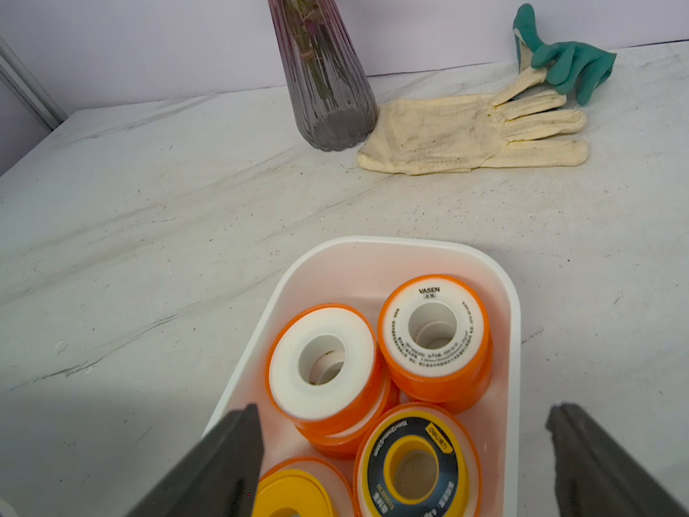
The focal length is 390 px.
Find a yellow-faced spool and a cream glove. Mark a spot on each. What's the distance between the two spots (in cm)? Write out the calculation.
Yellow-faced spool: at (419, 482), depth ≈ 20.7 cm
Cream glove: at (461, 132), depth ≈ 44.7 cm
Difference across the image ≈ 22.3 cm
Depth difference = 44.7 - 20.7 = 24.0 cm
Total distance = √(difference across the image² + depth difference²) = √(22.3² + 24.0²) = 32.8 cm
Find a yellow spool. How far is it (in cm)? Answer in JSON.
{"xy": [291, 494], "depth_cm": 20.8}
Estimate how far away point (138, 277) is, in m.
0.40
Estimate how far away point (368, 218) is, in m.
0.40
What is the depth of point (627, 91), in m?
0.46
